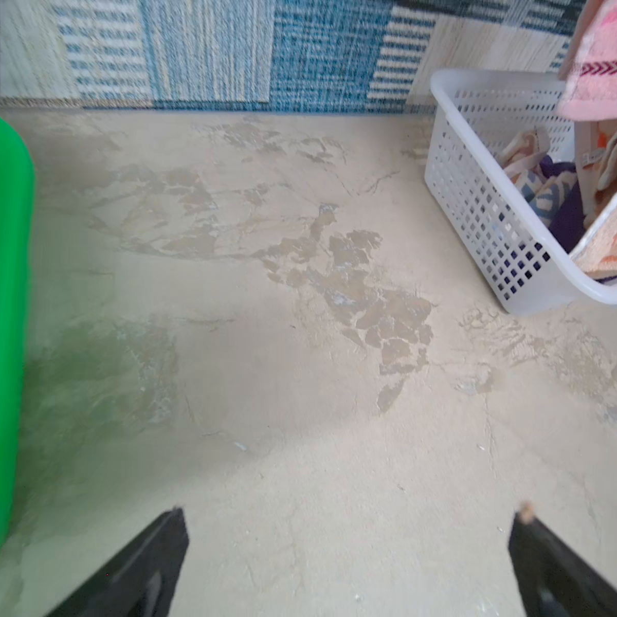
- How far to the side of the end effector does the dark purple towel @ (566, 214) lie? (Unit: cm)
= right: 21.2
- What's the approach-axis offset to the dark purple towel @ (566, 214) from the fingertips? (Unit: cm) Digits only.
= 26.2
